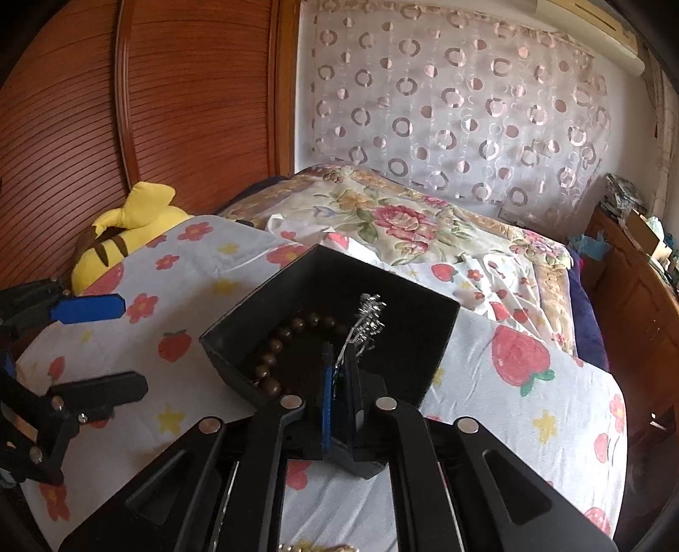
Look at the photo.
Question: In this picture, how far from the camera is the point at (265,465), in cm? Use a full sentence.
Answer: The depth of the point at (265,465) is 5.1 centimeters.

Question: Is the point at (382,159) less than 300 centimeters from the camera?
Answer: yes

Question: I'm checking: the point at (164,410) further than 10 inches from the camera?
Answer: no

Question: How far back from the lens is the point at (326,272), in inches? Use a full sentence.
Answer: The point at (326,272) sits 8.6 inches from the camera.

